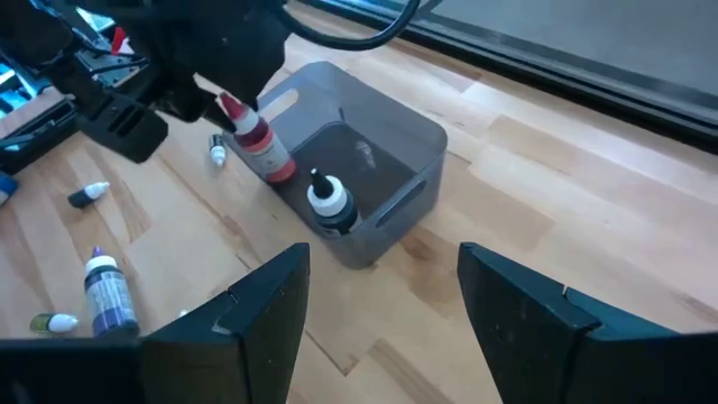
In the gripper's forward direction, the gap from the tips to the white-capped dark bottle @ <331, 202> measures 155 mm.
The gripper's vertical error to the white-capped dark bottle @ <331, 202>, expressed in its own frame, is 40 mm down.
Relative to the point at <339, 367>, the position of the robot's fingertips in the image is higher.
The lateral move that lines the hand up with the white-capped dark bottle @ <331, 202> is 30 mm left.
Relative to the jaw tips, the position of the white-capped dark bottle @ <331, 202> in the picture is higher.
